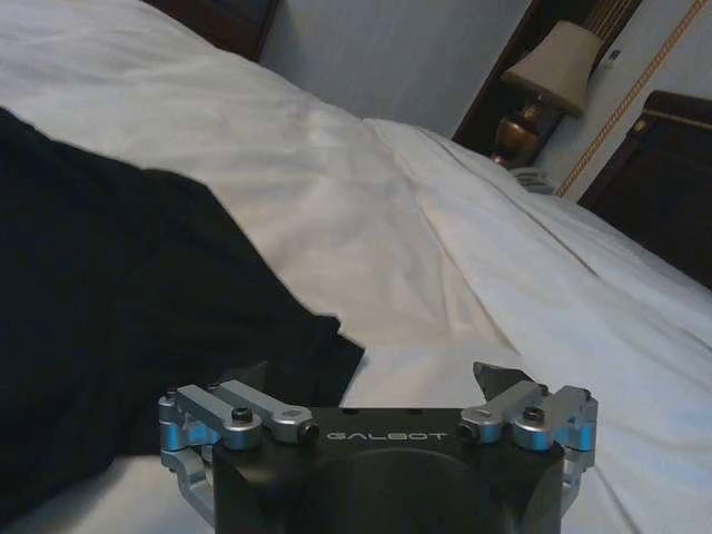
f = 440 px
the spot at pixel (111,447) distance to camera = 18.0 centimetres
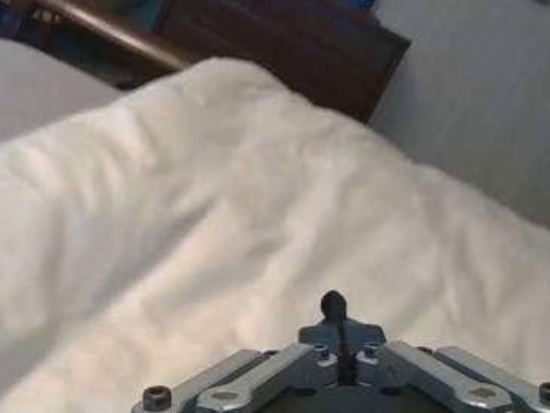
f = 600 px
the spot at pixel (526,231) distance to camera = 133.5 centimetres
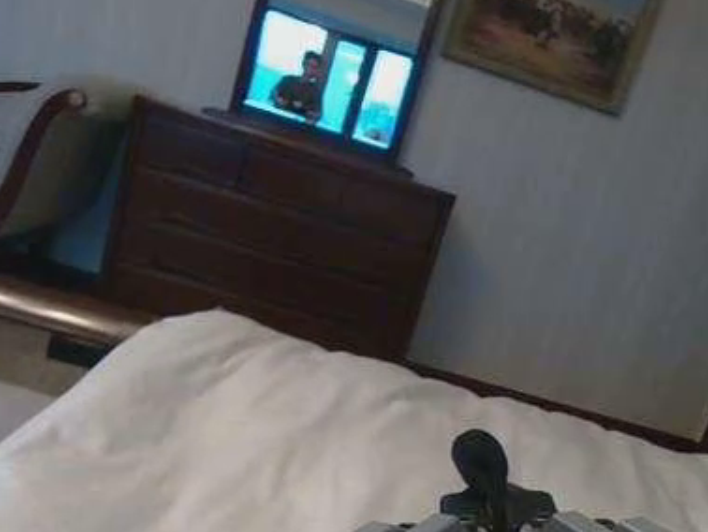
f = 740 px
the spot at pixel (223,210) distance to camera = 271.4 centimetres
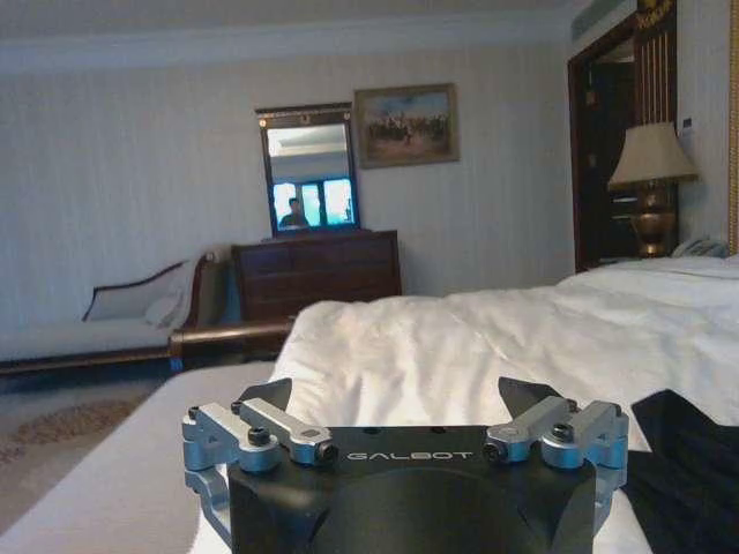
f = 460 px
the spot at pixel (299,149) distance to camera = 351.2 centimetres
